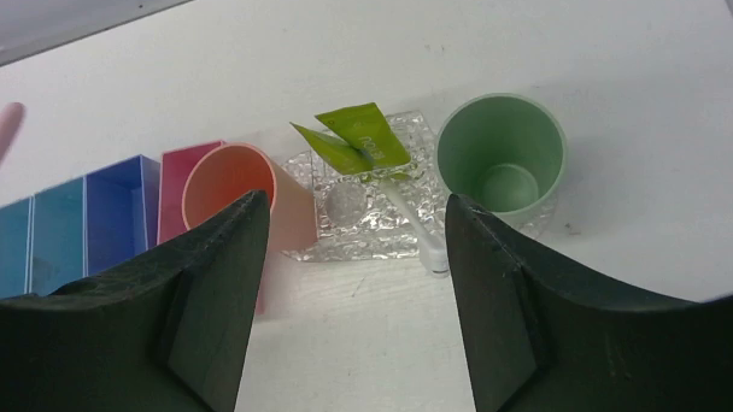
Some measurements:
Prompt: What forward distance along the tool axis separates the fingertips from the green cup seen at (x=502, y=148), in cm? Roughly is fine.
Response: Looks like 18 centimeters.

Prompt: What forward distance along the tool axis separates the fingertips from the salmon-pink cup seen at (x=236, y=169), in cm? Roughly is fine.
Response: Looks like 17 centimeters.

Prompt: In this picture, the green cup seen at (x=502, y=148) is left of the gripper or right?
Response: I'm going with right.

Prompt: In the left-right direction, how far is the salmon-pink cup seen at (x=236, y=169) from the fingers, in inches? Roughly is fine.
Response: Roughly 4 inches left.

